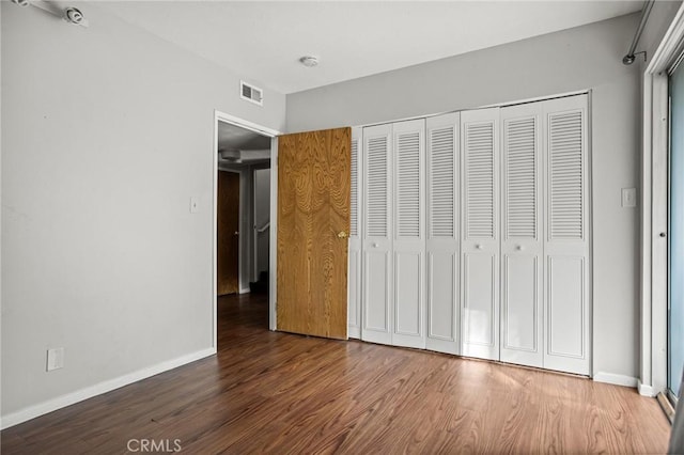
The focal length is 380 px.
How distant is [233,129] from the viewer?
14.9 ft

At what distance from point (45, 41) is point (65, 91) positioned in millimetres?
283

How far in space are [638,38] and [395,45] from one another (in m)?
1.61

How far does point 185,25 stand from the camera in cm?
270

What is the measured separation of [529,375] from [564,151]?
64.8 inches

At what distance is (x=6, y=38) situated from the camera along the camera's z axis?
6.72ft

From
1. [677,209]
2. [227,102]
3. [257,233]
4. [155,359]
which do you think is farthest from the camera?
[257,233]

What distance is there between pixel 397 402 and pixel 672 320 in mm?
1712

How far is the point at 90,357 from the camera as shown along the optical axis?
2.39m

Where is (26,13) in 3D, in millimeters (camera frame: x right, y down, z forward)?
(-1789, -1214, 2133)

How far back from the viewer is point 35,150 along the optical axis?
2145 millimetres

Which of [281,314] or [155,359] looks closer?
[155,359]

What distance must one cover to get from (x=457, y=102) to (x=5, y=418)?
3.65 meters

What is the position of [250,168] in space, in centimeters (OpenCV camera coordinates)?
(-161, -105, 665)

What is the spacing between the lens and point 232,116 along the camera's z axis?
3.45m

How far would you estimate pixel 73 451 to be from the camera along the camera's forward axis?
180 centimetres

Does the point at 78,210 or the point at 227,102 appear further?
the point at 227,102

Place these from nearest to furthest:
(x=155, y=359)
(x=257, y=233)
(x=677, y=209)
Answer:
1. (x=677, y=209)
2. (x=155, y=359)
3. (x=257, y=233)

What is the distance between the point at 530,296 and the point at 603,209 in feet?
2.58

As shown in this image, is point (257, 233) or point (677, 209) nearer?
point (677, 209)

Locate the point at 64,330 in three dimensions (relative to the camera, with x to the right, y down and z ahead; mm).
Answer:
(-1677, 624, 2277)

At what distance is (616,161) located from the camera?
2.57m

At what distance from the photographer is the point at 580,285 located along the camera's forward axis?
2686 mm
